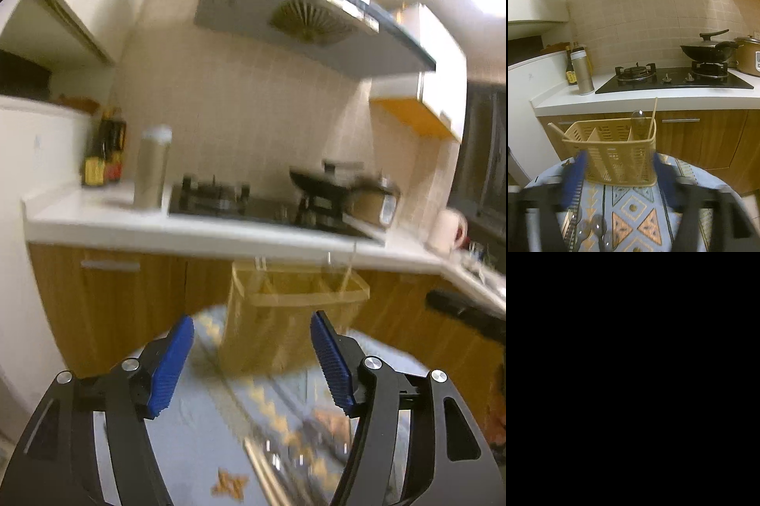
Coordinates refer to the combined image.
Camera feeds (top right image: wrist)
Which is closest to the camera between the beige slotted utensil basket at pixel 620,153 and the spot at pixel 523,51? The beige slotted utensil basket at pixel 620,153 is closer to the camera.
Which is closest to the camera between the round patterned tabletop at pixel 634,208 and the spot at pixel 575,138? The round patterned tabletop at pixel 634,208 is closer to the camera.
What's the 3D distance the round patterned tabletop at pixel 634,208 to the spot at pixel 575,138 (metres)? That's roughly 0.206 metres.
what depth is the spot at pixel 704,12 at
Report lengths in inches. It's about 25.6 inches away.
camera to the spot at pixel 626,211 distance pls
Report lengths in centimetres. Close to 26.3 centimetres.
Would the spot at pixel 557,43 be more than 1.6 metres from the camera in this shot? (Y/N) N
